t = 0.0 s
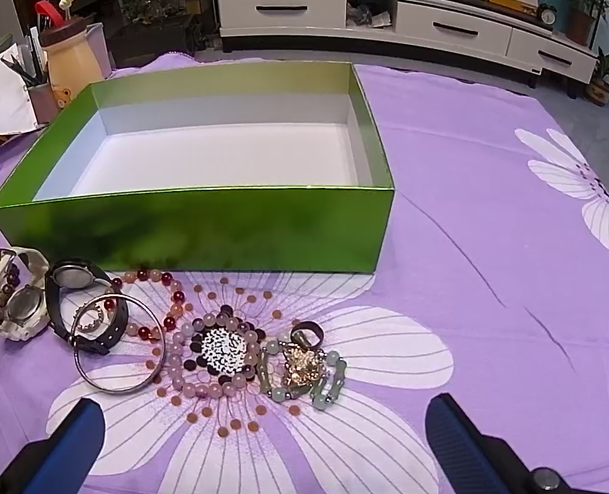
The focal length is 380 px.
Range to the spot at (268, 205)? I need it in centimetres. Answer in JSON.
{"value_cm": 21.4}
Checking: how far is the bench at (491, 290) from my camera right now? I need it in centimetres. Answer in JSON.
{"value_cm": 25.7}
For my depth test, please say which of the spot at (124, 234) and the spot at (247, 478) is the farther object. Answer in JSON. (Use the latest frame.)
{"value": "spot at (124, 234)"}
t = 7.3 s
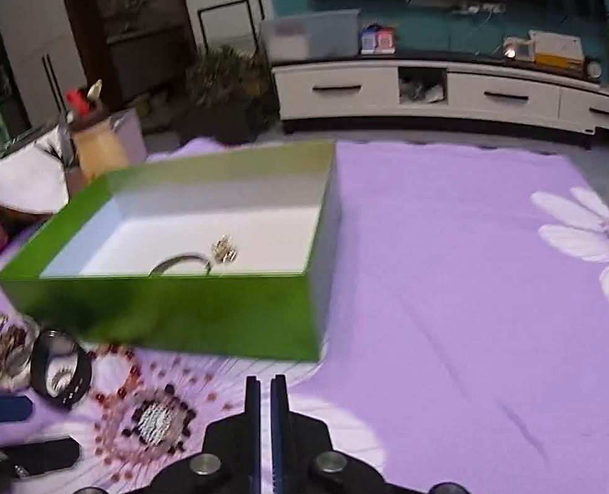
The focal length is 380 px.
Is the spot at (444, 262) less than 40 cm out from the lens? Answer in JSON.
{"value": true}
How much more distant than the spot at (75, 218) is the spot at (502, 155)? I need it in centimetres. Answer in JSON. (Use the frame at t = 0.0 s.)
{"value_cm": 16.6}
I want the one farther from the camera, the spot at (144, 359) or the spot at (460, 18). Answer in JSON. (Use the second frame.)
{"value": "spot at (460, 18)"}
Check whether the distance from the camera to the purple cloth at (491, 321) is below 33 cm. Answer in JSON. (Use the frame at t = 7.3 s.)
{"value": true}
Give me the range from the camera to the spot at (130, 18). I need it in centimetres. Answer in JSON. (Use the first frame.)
{"value_cm": 161.0}
